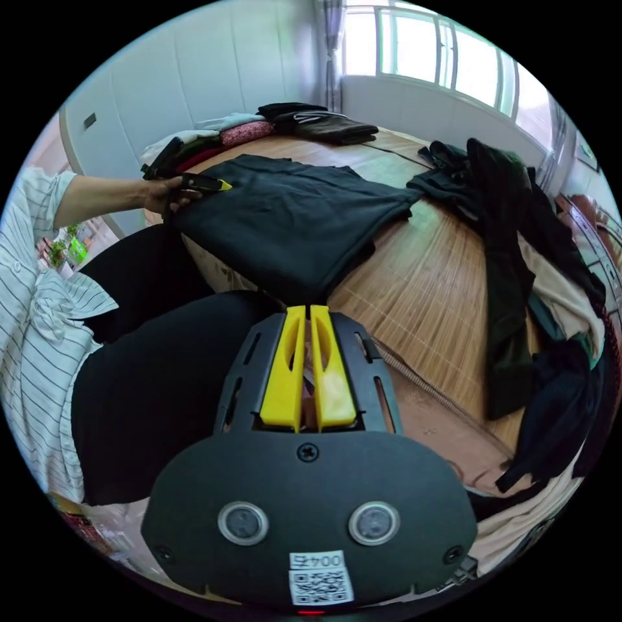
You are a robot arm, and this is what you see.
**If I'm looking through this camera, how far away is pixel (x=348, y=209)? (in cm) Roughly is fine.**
The camera is 26 centimeters from pixel (x=348, y=209).

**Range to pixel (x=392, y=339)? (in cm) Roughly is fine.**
19 centimeters or so.

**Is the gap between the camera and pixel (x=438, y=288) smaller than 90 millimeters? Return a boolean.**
False

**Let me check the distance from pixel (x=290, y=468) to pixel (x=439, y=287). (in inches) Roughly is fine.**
The distance is about 11 inches.

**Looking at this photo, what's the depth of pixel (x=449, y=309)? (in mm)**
204 millimeters.

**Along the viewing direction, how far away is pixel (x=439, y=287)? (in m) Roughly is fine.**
I'd say 0.22 meters.

